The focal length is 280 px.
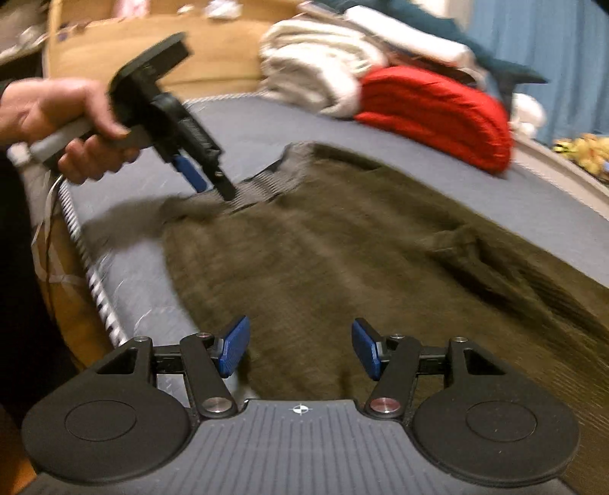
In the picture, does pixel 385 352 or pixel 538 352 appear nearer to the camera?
pixel 385 352

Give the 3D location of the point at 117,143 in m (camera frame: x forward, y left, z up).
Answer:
(0.210, 0.174, 0.106)

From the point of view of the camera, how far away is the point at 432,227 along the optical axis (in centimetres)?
34.3

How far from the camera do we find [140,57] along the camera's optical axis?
0.627ft

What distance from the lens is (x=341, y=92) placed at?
932 mm

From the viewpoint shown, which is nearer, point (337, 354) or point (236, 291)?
point (337, 354)

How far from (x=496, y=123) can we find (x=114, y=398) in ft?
3.265

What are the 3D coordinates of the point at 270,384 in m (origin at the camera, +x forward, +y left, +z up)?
(0.181, 0.023, -0.087)

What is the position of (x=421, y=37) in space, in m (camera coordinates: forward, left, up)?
(0.766, -0.437, 0.816)

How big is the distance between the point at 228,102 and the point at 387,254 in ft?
3.637

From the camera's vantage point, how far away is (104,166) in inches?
8.76

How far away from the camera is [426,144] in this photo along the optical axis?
0.886 metres

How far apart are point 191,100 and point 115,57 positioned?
41.7 centimetres

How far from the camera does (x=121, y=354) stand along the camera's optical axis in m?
0.073

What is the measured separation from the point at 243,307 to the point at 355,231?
0.159 m

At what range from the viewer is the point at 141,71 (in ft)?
0.623

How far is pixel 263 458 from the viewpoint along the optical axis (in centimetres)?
4.2

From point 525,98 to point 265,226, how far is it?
150.0cm

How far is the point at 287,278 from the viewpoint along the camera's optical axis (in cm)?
25.9

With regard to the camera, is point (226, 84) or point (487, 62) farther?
point (226, 84)

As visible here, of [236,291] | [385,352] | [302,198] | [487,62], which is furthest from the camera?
[487,62]

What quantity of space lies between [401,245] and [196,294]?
0.223 m

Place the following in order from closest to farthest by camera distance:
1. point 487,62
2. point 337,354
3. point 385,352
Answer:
point 385,352
point 337,354
point 487,62
